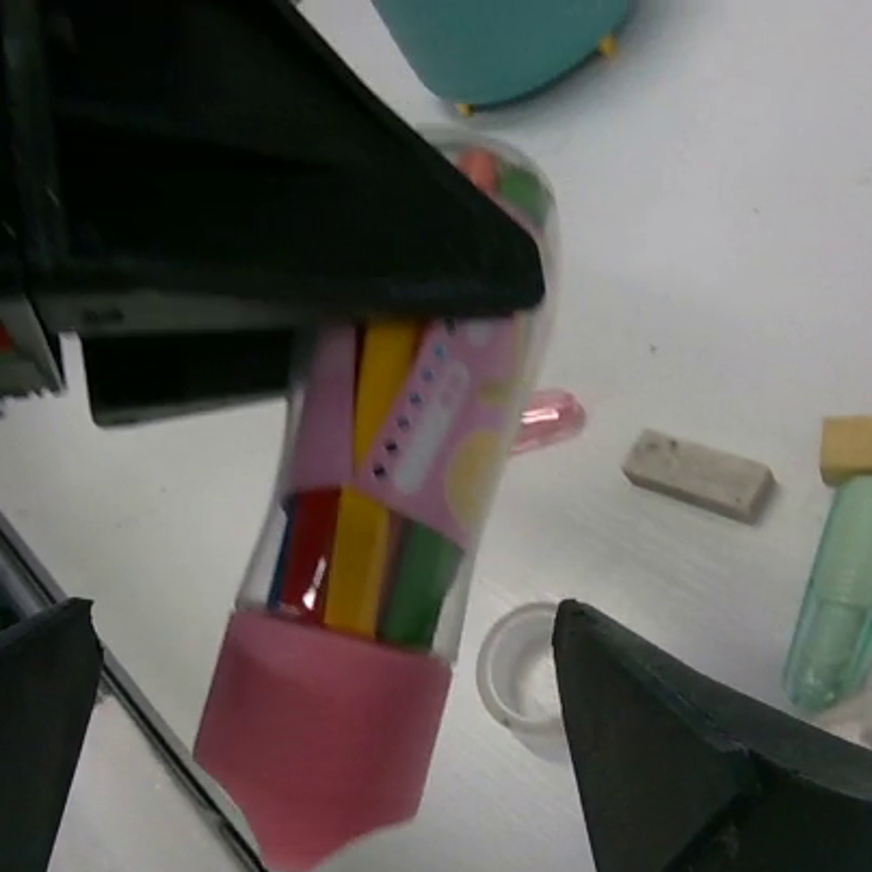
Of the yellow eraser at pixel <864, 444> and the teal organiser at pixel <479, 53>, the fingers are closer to the yellow eraser.
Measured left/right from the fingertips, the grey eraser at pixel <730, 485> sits 14.7 cm right.
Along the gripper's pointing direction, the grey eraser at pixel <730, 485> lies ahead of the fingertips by 13.5 cm.
